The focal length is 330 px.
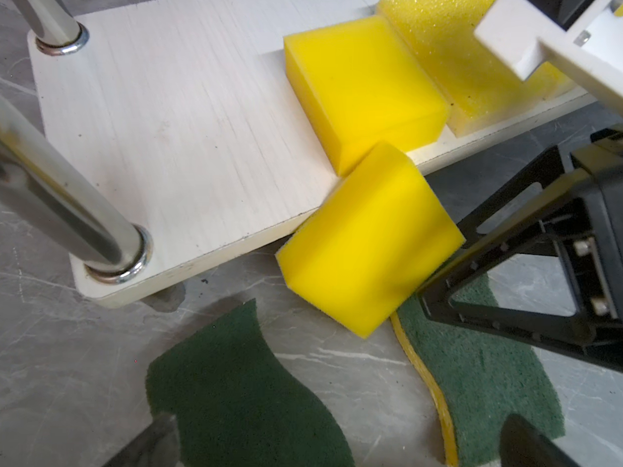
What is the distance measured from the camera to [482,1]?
0.786ft

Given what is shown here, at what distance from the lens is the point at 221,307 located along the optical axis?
22.9 centimetres

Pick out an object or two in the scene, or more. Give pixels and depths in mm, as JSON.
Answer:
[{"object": "green sponge", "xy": [247, 417], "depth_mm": 178}, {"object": "shelf", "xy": [185, 123], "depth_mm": 212}]

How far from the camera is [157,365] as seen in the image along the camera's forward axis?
0.632 feet

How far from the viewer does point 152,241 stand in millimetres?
178

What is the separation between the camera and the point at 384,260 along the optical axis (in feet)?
0.59

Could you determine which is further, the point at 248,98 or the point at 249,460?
the point at 248,98

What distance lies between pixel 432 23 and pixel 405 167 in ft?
0.43

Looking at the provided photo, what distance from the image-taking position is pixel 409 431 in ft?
0.64

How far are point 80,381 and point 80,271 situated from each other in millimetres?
81

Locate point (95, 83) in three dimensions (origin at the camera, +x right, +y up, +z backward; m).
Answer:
(-0.133, 0.088, -0.225)

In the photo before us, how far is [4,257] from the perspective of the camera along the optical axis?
0.802 feet

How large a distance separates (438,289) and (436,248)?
0.04 meters

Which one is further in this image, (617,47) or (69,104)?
(69,104)

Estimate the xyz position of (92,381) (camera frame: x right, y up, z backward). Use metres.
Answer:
(-0.130, -0.084, -0.210)

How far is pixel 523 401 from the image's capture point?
0.596 ft

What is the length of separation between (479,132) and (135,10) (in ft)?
0.84

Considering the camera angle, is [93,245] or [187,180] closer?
[93,245]
